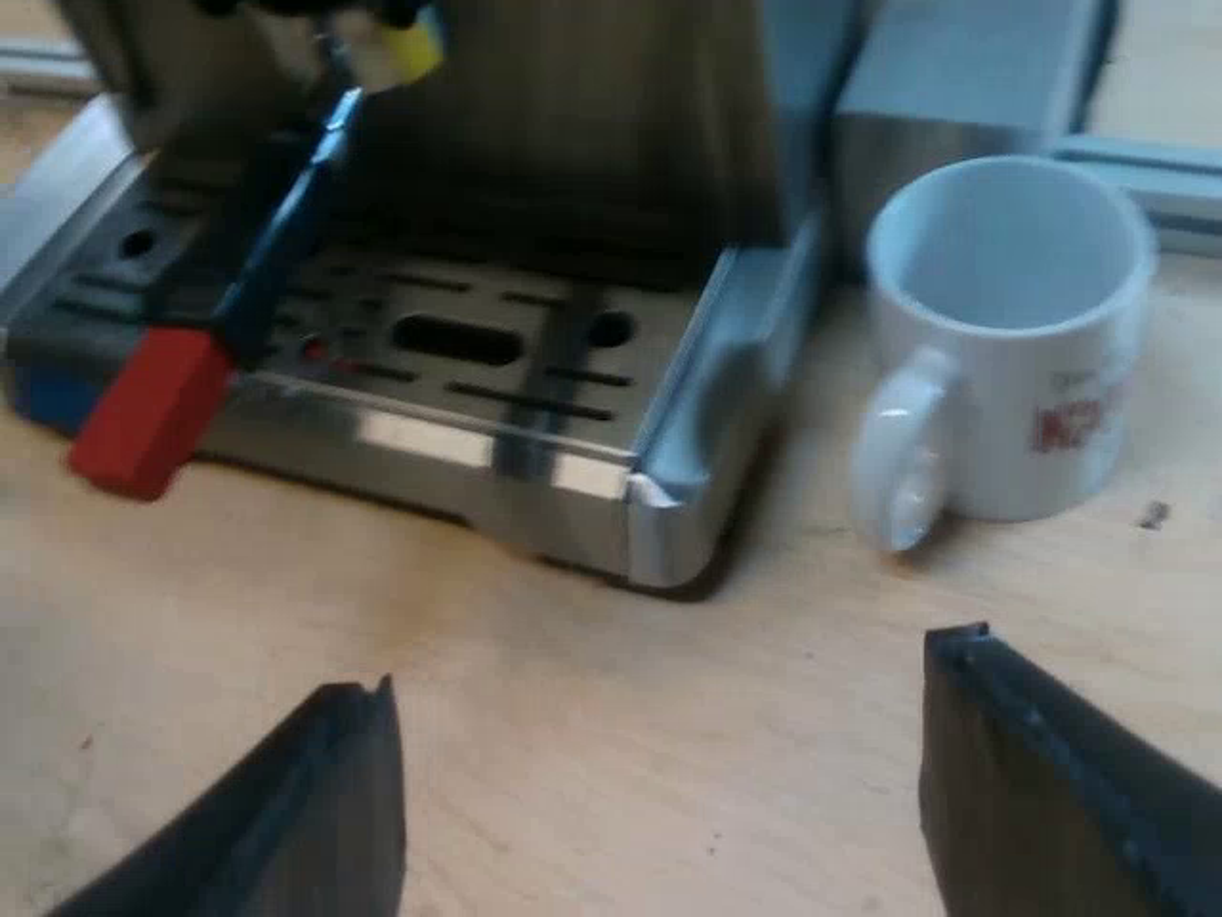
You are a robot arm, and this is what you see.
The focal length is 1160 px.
Please check if the white mug's width goes beyond 10 centimetres. Nope.
need distance the white mug at pixel column 1012, row 335 to the grey block at pixel column 965, row 96 13.2 centimetres.
What's nearer the camera in this picture, the white mug or the drip tray? The white mug.
how long the white mug is? 12.2 centimetres.
